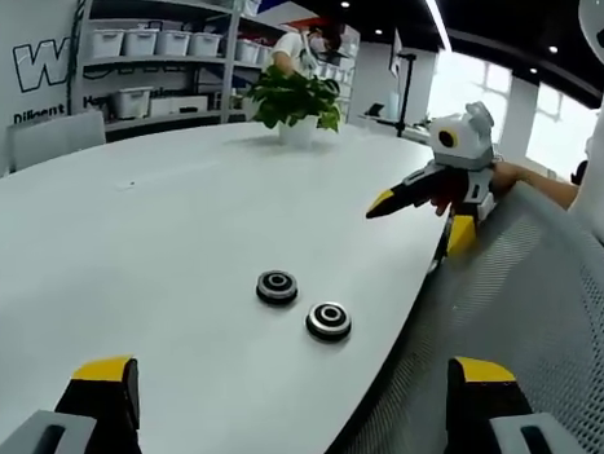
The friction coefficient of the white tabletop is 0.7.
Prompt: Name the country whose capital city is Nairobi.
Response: Nairobi is the capital of Kenya.

Prompt: Distance of pixel column 502, row 140 from the lens in m? Answer in a sentence.
Response: That's 4.04 metres.

Prompt: What depth would a depth sensor at the camera report for pixel column 370, row 345 in m? Answer in a sentence.
Response: I'd say 0.25 metres.

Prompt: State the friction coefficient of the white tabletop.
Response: It is 0.7.

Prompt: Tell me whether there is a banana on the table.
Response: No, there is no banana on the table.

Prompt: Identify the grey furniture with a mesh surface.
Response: A chair

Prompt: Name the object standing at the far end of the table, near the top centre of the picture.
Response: It is a leafy green plant in a white pot.

Prompt: Can you tell me which is farther away, the potted plant at column 295, row 105 or pixel column 401, row 343? Answer in a sentence.
Response: It would be the potted plant at column 295, row 105.

Prompt: How much more distant than pixel column 219, row 428 is pixel column 168, row 88 in m? Tell me briefly.
Response: Estimated 2.24 metres.

